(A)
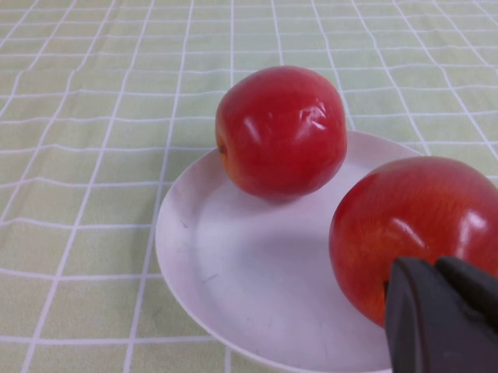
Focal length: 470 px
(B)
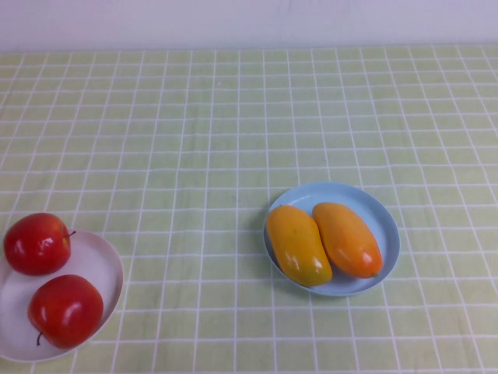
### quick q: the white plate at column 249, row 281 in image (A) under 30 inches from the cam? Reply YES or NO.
YES

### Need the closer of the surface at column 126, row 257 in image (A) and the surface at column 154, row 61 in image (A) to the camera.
surface at column 126, row 257 in image (A)

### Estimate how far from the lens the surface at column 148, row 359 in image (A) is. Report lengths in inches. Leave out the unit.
9.1

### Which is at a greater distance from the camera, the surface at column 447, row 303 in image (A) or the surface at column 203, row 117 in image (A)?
surface at column 203, row 117 in image (A)

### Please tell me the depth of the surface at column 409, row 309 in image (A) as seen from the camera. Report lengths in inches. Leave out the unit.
3.6

